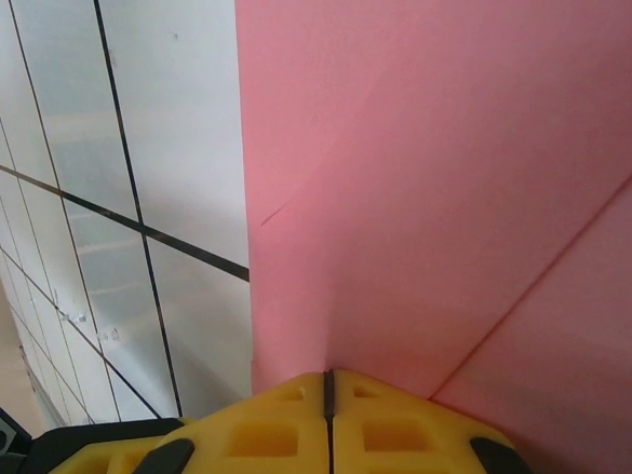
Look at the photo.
Comparing the spot at pixel x=392, y=176 and the spot at pixel x=0, y=216, the more distant object is the spot at pixel x=0, y=216.
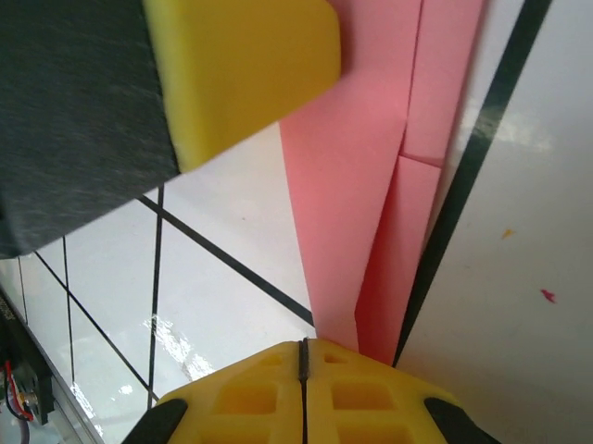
Comparing the spot at pixel x=477, y=376 and the spot at pixel x=157, y=213, the more distant object is the spot at pixel x=157, y=213.
